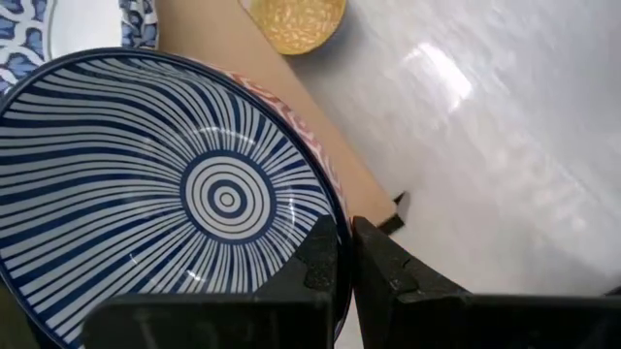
The surface at (462,258) and the surface at (601,78) are 230 millimeters apart.
The distance from the camera to the surface at (371,279) comes out to 71 millimeters.
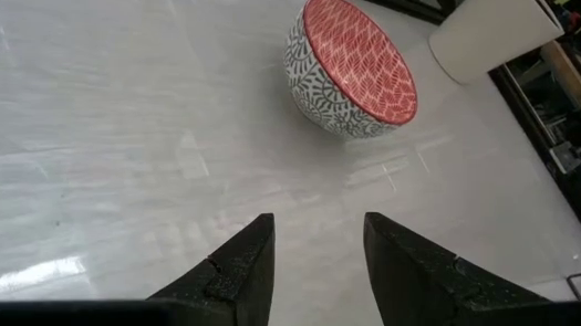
The surface at (38,144) and the pink-red bowl at (352,66) are 254 millimeters apart.
The distance from the camera to the pink-red bowl at (352,66) comes out to 332 millimeters.
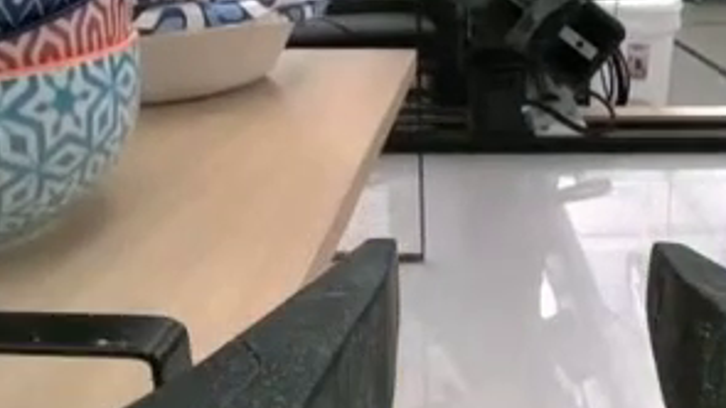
The surface at (291,87) and the surface at (72,286) are 214 millimeters apart.
The distance from the camera to the surface at (466,173) comes out to 682 millimeters.
